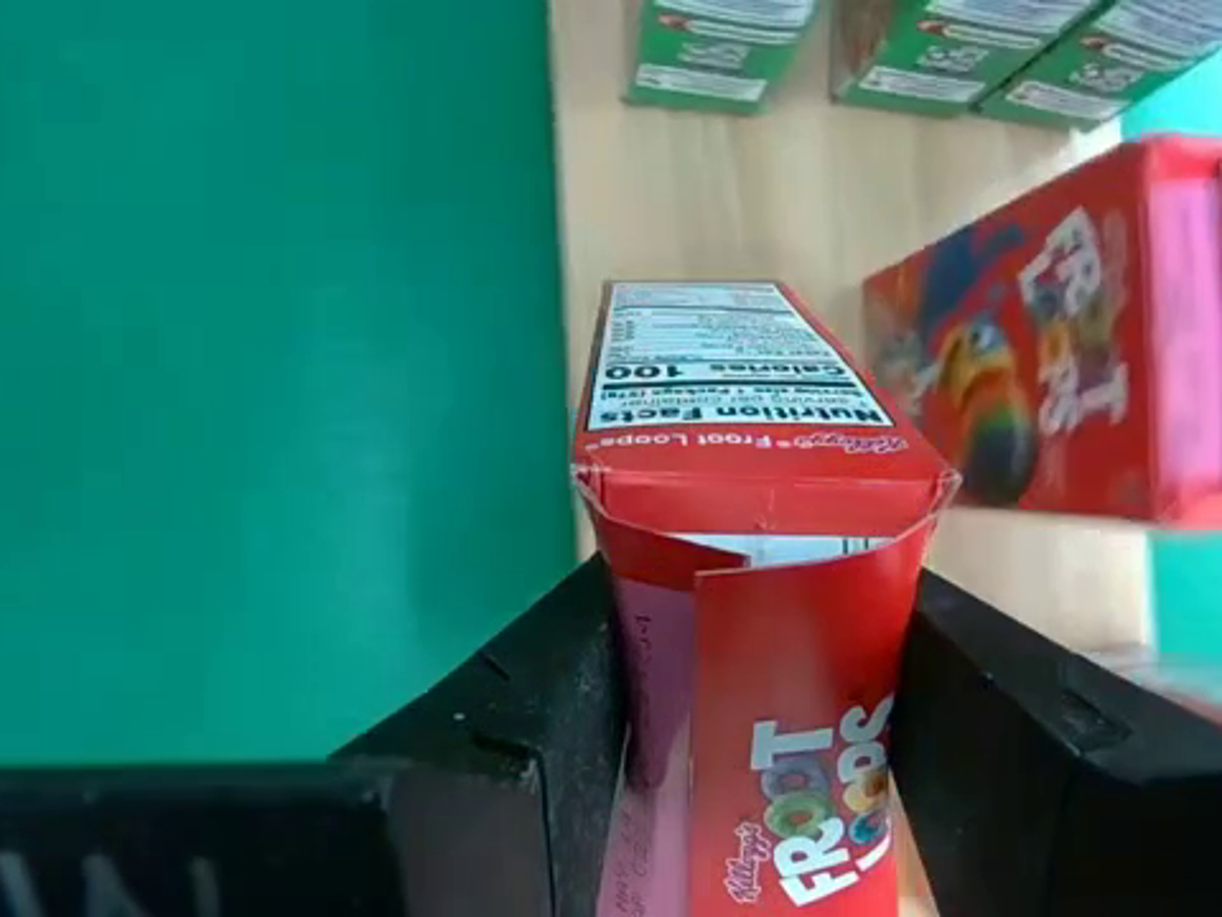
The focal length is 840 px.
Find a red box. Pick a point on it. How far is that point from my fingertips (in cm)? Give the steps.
Where the fingertips would meet: pixel (770, 604), depth ≈ 10.9 cm
Red box: pixel (1095, 332), depth ≈ 16.6 cm
Forward = object depth − fingertip depth = 16.6 − 10.9 = 5.7 cm
Right of the fingertips ≈ 7.1 cm
Down from the fingertips ≈ -4.4 cm
Straight-line distance = √(forward² + right² + down²) = √(5.7² + 7.1² + (-4.4)²) = 10.1 cm
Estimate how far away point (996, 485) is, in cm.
19.9
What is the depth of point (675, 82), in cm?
23.6
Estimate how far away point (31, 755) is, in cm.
25.9
